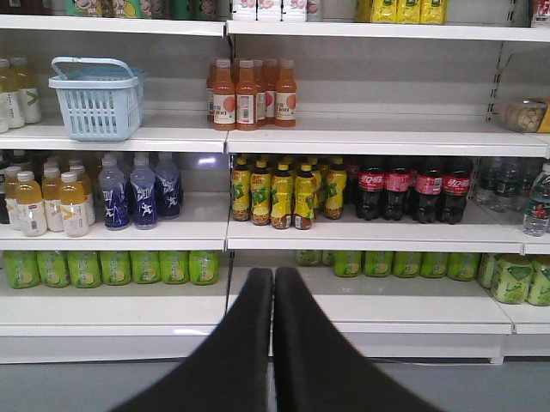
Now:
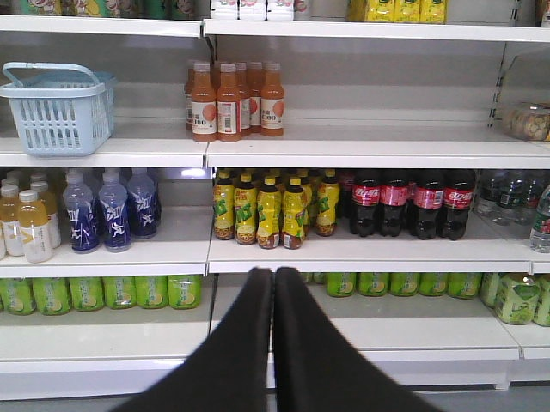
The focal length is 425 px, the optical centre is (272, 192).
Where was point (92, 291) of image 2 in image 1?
[121, 266]
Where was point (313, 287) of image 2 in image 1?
[321, 269]
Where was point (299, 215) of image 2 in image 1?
[309, 198]
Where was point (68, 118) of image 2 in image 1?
[107, 107]
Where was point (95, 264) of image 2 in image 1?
[126, 239]
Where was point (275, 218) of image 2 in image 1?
[287, 201]
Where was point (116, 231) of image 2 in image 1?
[145, 210]
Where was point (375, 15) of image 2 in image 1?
[379, 17]
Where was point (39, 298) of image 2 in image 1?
[73, 272]
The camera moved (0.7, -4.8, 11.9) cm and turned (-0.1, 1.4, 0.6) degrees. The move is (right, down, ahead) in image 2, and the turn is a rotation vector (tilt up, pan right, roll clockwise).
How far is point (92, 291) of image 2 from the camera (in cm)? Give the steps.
Match in image 1: (121, 266)
Lens distortion: small
Without the rotation = (121, 266) rotated by (0.1, -1.4, -0.6) degrees = (110, 268)
Disparity in y = 268 − 291 = -23 px
Pixels from centre = 268 − 192 = 76 px
Depth = (focal length × move down − pixels from centre × move ahead) / disparity = (425 × (-4.8) − 76 × 11.9) / (-23) = (-2040 − 904.4) / (-23) = -2944.4 / (-23) = 128.0 cm
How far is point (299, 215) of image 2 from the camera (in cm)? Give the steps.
Match in image 1: (309, 198)
Lens distortion: small
Without the rotation = (309, 198) rotated by (0.1, -1.4, -0.6) degrees = (299, 197)
Disparity in y = 197 − 215 = -18 px
Pixels from centre = 197 − 192 = 5 px
Depth = (focal length × move down − pixels from centre × move ahead) / disparity = (425 × (-4.8) − 5 × 11.9) / (-18) = (-2040 − 59.5) / (-18) = -2099.5 / (-18) = 116.6 cm
